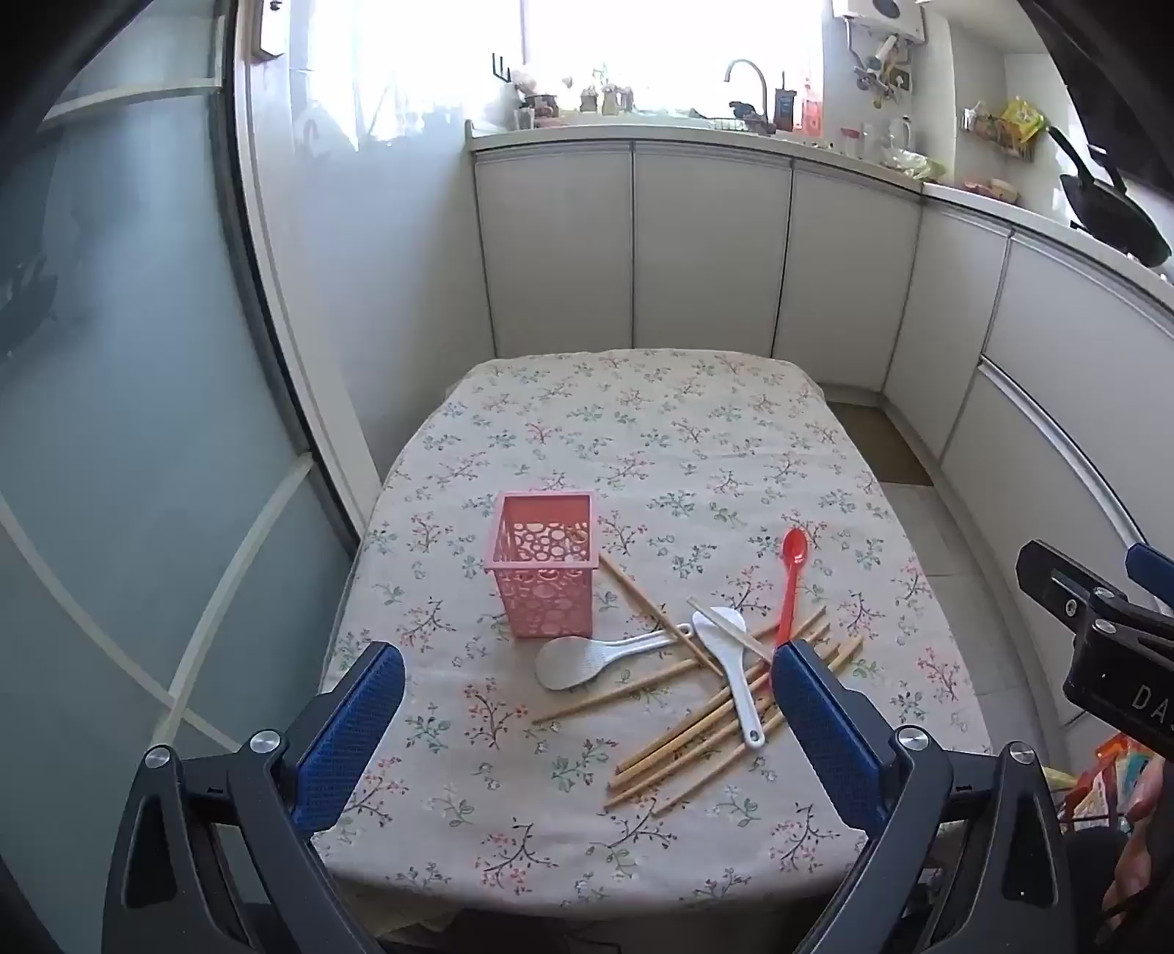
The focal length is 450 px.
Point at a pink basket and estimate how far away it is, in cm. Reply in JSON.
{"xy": [556, 588], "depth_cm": 32.7}
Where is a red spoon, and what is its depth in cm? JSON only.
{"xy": [797, 541], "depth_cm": 43.4}
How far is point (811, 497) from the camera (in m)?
0.49
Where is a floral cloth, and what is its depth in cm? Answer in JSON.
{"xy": [703, 455], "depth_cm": 56.2}
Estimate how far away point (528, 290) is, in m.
1.13
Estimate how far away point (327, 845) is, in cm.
22.8
